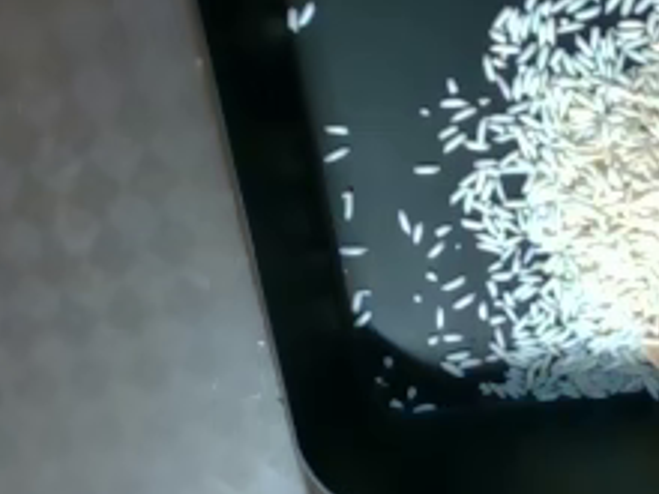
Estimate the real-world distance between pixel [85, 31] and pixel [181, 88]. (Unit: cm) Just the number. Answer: 2.9
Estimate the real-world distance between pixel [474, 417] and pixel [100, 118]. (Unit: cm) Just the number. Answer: 13.0
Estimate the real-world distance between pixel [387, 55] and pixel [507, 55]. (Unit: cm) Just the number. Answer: 3.0
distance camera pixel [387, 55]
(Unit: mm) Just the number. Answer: 246
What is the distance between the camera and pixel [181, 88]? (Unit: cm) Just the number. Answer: 25.8
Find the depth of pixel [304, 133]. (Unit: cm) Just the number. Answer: 25.4
